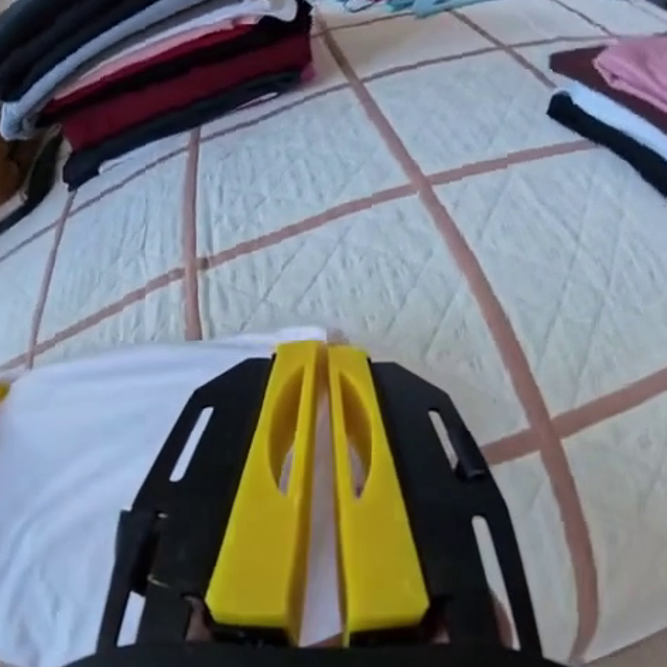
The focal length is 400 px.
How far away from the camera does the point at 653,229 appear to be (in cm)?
20.3

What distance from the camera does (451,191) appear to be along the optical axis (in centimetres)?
24.8

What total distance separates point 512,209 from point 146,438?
0.260 metres

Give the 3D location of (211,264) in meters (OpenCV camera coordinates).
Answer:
(-0.082, -0.048, 0.264)

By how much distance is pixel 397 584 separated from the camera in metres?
0.057

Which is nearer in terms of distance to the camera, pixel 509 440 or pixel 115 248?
pixel 509 440

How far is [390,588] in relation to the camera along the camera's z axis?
57 millimetres

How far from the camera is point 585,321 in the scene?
0.186m

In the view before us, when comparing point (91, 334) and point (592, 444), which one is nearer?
point (592, 444)

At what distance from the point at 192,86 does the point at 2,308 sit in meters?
0.292

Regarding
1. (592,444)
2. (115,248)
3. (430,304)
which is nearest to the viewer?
(592,444)

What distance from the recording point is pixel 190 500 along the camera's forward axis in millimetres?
70

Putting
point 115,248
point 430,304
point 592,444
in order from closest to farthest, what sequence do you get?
1. point 592,444
2. point 430,304
3. point 115,248

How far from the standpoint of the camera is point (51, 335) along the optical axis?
281mm

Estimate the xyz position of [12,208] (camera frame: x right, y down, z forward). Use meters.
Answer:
(-0.398, -0.175, 0.398)

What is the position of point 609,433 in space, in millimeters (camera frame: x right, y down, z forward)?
(132, 42, 158)

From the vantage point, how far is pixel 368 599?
55 mm

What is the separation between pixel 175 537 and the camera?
6.3 centimetres

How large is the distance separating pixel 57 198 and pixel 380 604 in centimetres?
53.2

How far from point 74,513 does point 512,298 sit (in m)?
0.288

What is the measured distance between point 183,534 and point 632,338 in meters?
0.219

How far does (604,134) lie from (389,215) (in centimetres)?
17.7

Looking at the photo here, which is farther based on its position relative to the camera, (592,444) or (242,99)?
(242,99)
